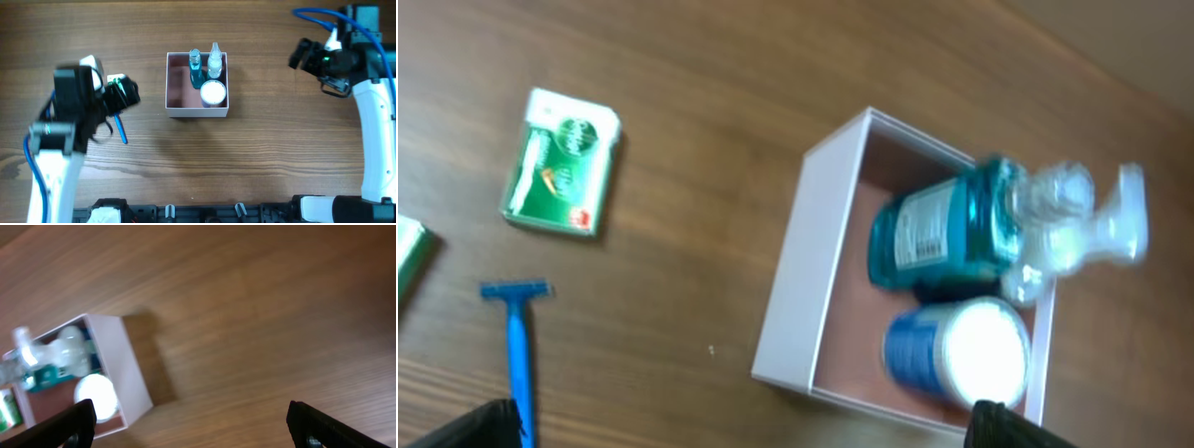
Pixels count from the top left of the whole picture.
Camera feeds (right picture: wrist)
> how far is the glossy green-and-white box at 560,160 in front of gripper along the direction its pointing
22.6cm.
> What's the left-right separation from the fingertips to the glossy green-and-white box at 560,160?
About 12.0cm to the left.
